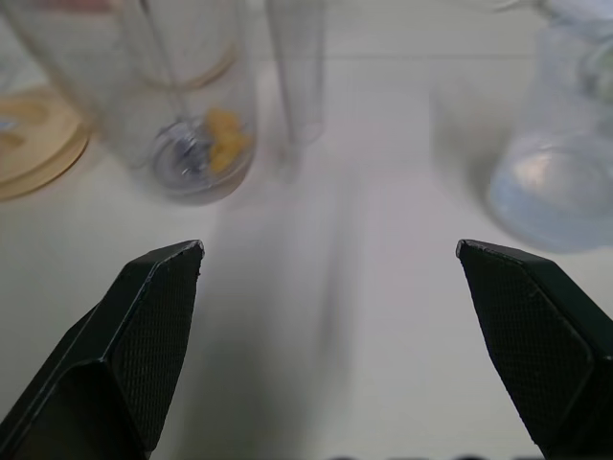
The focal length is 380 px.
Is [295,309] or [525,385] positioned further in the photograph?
[295,309]

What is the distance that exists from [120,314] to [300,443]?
0.154 metres

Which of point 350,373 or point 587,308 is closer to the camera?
point 587,308

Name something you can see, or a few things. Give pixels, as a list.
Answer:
- orange segment [226,135]

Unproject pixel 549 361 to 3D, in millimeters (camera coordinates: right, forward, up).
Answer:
(43, 65, -23)

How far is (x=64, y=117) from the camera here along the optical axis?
1.063ft

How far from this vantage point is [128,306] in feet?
0.209

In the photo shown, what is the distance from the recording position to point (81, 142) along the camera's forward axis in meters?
0.318

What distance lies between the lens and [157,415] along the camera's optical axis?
68 millimetres

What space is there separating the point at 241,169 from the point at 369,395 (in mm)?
186

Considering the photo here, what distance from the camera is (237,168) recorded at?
0.295 m

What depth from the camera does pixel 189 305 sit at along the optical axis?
0.292 ft

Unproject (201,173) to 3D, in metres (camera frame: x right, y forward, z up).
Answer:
(-0.077, 0.288, 0.043)

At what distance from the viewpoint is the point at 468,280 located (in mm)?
96

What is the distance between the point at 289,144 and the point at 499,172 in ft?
0.524

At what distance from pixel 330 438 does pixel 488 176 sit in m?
0.205

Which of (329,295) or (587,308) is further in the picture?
(329,295)

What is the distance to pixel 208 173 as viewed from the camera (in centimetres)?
28.5
